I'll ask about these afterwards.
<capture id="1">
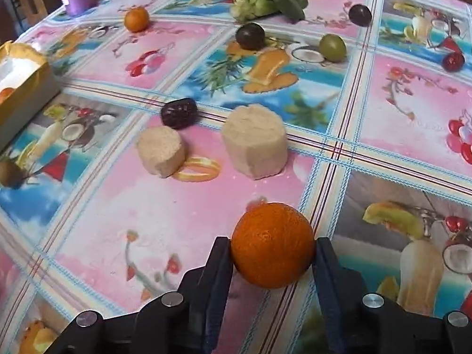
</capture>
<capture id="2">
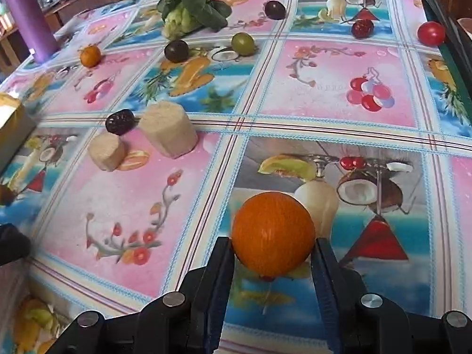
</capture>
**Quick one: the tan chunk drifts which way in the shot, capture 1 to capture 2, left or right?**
left

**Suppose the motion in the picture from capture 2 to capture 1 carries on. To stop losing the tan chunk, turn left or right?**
right

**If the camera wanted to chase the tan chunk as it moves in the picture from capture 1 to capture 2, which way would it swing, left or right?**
left

